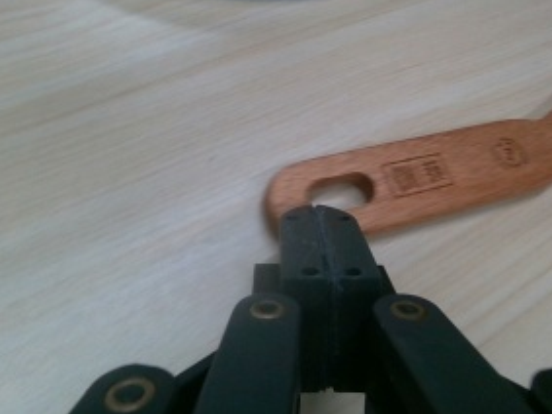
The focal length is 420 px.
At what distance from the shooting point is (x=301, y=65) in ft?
0.473

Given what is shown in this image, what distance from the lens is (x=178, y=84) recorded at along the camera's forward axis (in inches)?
5.19

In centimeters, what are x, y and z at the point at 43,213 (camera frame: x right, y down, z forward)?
(-6.0, 0.2, 10.8)

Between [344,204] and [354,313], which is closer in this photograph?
[354,313]

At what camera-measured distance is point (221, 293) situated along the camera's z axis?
108mm

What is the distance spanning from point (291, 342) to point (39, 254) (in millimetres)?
75

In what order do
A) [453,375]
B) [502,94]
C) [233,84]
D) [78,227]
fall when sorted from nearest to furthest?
1. [453,375]
2. [78,227]
3. [233,84]
4. [502,94]

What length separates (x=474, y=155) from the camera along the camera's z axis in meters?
0.132

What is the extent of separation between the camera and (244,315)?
68 millimetres

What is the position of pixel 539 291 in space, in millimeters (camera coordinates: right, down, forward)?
(78, 25, 125)

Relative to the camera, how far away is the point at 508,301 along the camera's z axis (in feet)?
0.400

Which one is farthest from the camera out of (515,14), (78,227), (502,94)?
(515,14)

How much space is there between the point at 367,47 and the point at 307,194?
71mm

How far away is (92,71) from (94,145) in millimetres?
26

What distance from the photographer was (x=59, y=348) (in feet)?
0.316

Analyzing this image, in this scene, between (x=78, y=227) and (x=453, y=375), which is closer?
(x=453, y=375)

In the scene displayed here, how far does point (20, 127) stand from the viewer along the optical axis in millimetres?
117

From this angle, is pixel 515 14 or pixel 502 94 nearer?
pixel 502 94

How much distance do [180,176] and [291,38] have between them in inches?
2.62

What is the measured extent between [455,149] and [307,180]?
0.171 ft

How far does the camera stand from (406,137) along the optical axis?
5.50 inches

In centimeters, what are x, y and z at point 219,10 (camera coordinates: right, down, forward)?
(-2.0, -6.8, 14.8)

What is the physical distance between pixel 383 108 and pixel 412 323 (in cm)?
9.3
